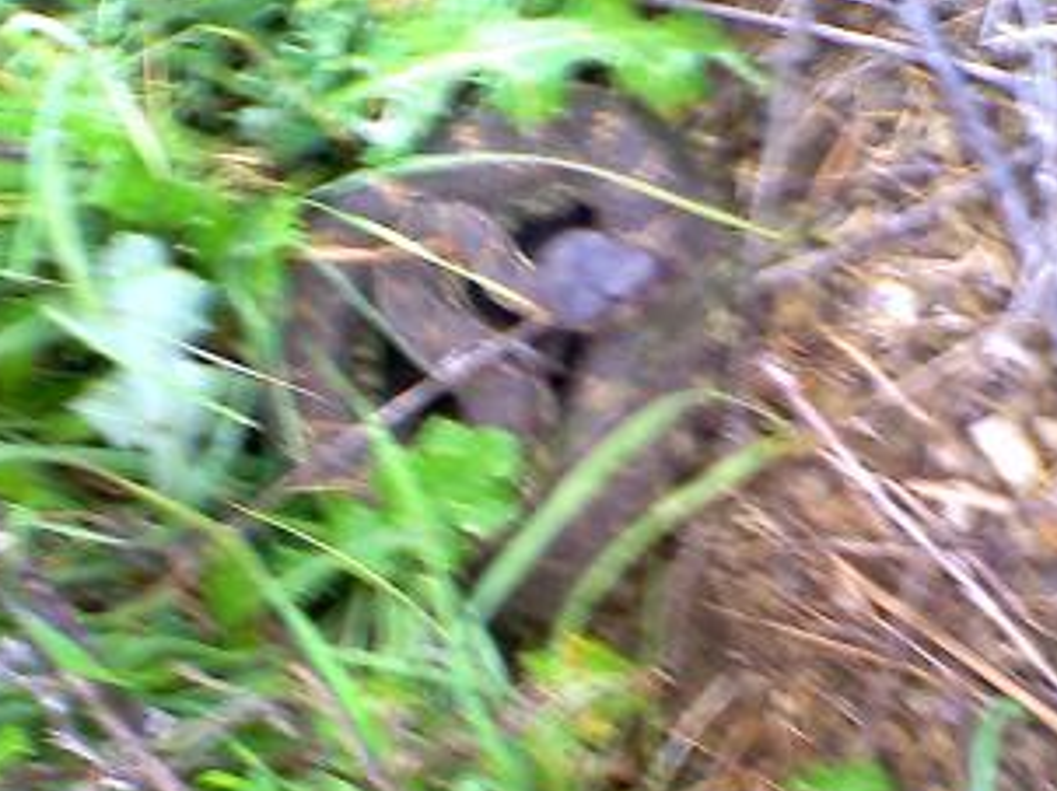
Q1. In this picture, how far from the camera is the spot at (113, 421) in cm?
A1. ~117.0 centimeters

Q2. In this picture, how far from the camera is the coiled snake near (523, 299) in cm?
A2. ~119.7 centimeters

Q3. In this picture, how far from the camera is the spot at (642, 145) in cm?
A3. ~121.4 centimeters

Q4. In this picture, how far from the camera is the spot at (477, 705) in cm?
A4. ~112.5 centimeters

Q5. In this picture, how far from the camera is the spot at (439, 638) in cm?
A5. ~115.6 centimeters

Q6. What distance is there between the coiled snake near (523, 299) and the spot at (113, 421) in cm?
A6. ~19.1 centimeters

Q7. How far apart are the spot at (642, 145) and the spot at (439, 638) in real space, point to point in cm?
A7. ~24.9 centimeters

